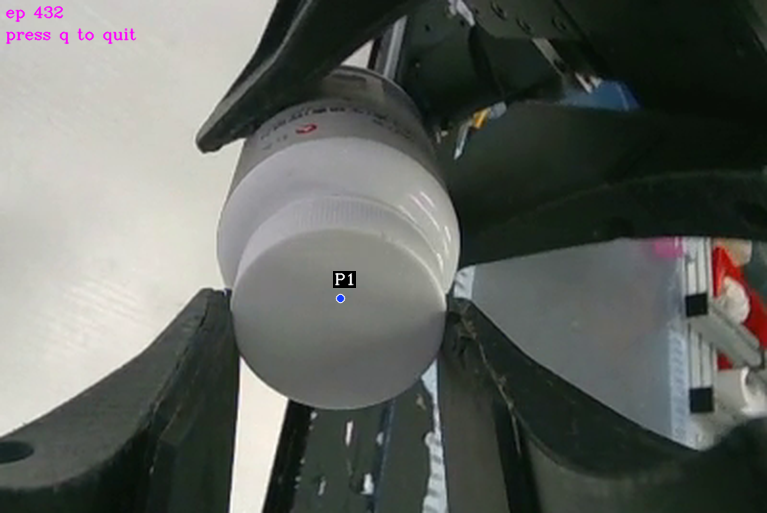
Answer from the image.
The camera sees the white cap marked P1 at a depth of 132 millimetres.
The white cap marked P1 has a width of 37 millimetres.
